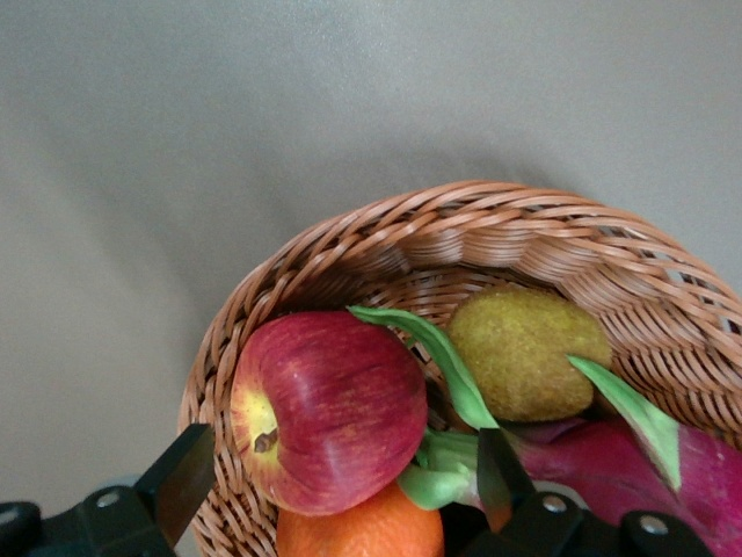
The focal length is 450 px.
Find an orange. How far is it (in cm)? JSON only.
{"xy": [361, 523], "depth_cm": 16.9}
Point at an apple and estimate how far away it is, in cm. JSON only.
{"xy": [329, 412], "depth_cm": 13.8}
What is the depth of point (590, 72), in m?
0.205
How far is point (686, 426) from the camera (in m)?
0.165
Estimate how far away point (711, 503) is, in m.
0.150
